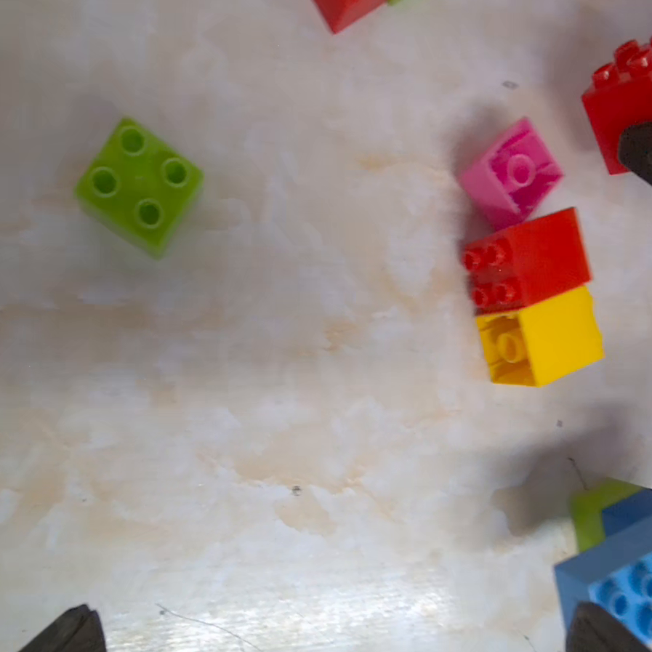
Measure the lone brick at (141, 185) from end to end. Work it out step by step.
Real span ~ 3.3 cm
Endpoints: (112, 229), (168, 147)
Span in the image = sqrt((168 - 112)**2 + (229 - 147)**2) = 99 px
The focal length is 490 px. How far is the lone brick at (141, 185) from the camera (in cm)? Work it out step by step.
Depth = focal length * real span / span in the image = 490 * 3.3 / 99 = 16.3 cm
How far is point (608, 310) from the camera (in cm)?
25.8
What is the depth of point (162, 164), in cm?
16.4
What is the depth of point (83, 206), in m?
0.17
